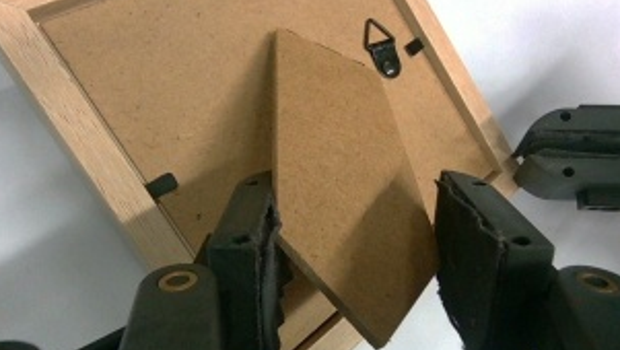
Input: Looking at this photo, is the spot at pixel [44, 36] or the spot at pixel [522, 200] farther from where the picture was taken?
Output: the spot at pixel [522, 200]
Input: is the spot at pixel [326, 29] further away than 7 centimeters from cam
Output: yep
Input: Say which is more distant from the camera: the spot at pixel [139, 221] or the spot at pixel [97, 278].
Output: the spot at pixel [97, 278]
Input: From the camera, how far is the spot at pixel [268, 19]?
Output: approximately 12.2 centimeters
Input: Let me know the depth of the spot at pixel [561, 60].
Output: approximately 22.8 centimeters
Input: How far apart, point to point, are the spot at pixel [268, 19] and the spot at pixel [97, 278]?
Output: approximately 8.6 centimeters
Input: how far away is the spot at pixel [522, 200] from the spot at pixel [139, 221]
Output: approximately 16.2 centimeters
